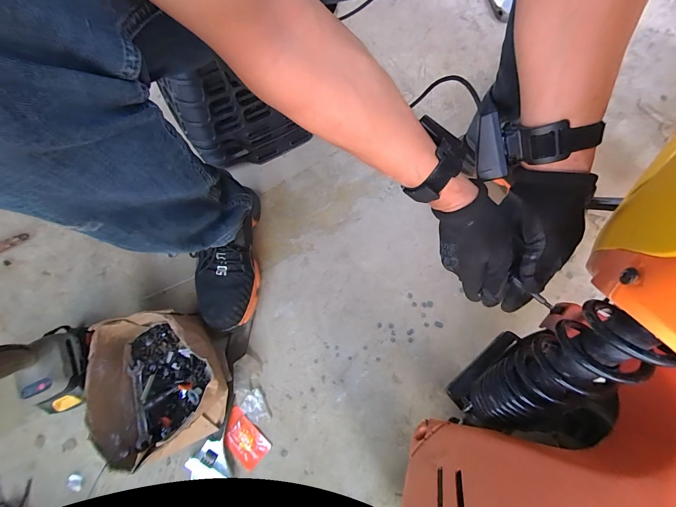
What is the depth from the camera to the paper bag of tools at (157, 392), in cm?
44.8
